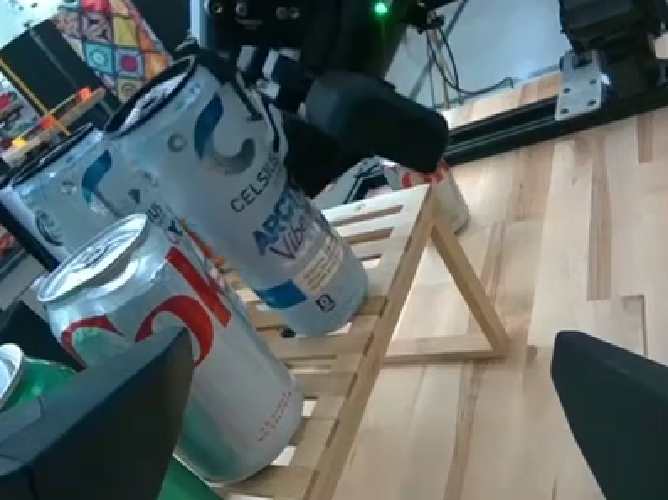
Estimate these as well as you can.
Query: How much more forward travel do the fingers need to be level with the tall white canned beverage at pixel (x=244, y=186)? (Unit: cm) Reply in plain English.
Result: Ignoring sideways offset, the tall white canned beverage at pixel (x=244, y=186) is ahead of the fingertips along the approach axis by 14.3 centimeters.
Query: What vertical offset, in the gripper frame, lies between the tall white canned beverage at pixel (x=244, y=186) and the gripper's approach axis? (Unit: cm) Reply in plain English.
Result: In the wrist camera image, the vertical offset of the tall white canned beverage at pixel (x=244, y=186) from the gripper's pointing line is 0.2 centimeters up.
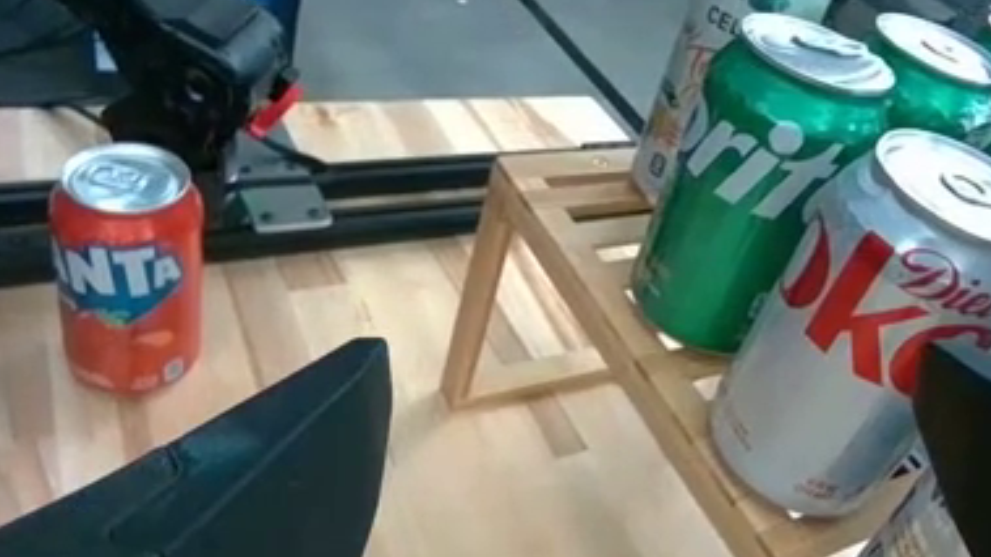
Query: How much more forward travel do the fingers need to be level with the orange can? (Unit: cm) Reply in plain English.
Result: Ignoring sideways offset, the orange can is ahead of the fingertips along the approach axis by 26.6 centimeters.
